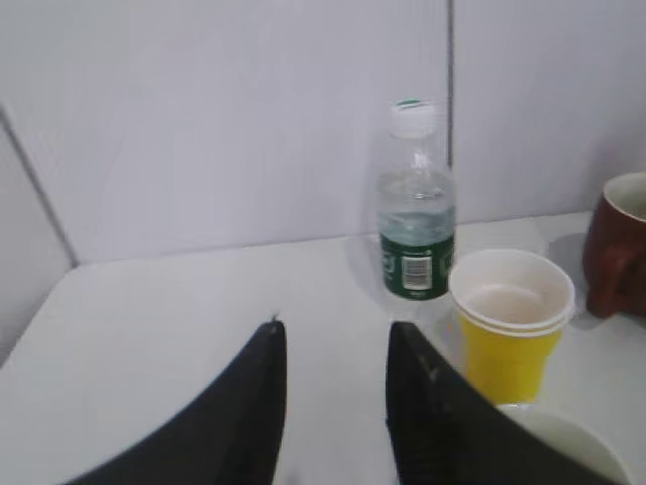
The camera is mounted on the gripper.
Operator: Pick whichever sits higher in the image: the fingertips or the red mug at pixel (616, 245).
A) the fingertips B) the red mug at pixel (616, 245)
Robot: B
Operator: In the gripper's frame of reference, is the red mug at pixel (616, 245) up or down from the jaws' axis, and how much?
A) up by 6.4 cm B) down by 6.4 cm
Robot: B
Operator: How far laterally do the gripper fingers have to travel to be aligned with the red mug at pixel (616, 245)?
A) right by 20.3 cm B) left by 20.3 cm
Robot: A
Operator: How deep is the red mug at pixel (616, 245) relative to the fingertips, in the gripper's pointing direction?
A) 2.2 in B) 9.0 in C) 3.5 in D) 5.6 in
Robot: B
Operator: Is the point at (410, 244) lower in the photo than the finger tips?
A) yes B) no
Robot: B
